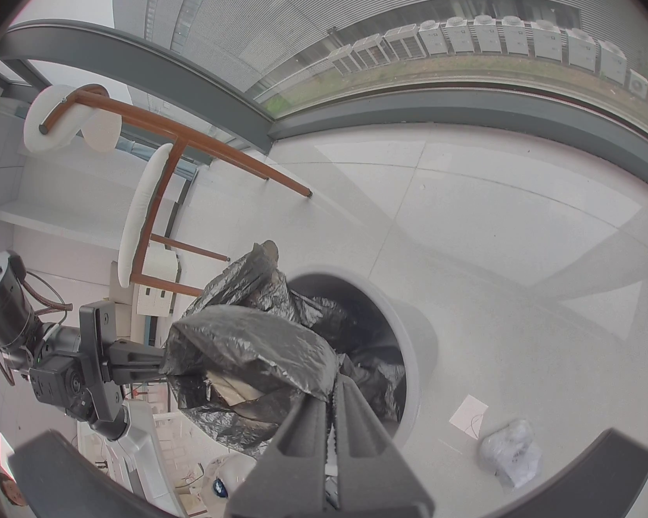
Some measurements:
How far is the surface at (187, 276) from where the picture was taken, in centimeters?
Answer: About 144.5 centimeters from the camera.
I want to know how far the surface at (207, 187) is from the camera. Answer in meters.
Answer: Depth: 1.599 meters.
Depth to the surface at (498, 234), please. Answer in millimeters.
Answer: Somewhere near 273 millimeters.
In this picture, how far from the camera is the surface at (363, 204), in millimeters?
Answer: Looks like 478 millimeters.
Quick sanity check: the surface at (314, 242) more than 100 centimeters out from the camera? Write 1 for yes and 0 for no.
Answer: 0
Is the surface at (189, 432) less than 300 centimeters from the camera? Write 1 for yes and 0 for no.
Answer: 1
